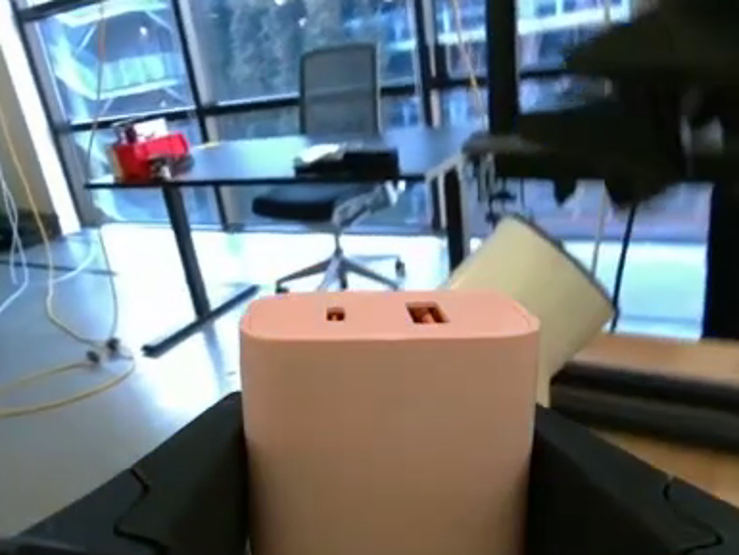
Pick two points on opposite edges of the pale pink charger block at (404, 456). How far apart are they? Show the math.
True size ≈ 3.9 cm
Opposite edges: (248, 456), (528, 456)
Apparent size = 528 − 248 = 280 px
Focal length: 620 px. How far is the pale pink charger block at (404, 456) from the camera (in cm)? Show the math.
Depth = focal length × true size / apparent size = 620 × 3.9 / 280 = 8.6 cm
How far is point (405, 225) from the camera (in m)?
3.39
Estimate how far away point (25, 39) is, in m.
4.47
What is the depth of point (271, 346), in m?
0.08
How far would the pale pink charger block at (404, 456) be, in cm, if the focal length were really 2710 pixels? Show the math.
Depth = focal length × true size / apparent size = 2710 × 3.9 / 280 = 37.7 cm
